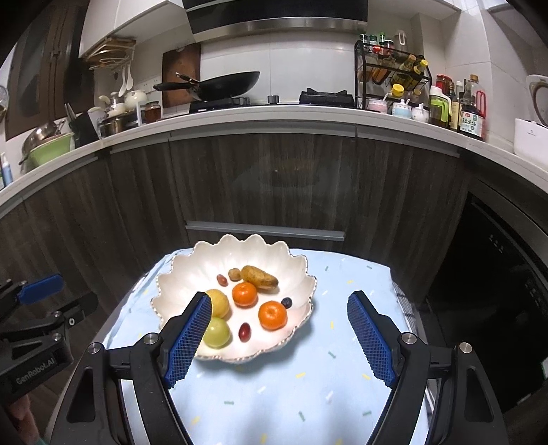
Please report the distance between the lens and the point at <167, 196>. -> about 75.1cm
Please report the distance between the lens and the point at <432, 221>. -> about 60.0cm
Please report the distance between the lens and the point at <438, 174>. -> about 52.4cm
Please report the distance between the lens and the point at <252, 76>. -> about 73.7cm
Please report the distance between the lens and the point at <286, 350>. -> about 30.1cm
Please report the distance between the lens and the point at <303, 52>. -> about 86.1cm
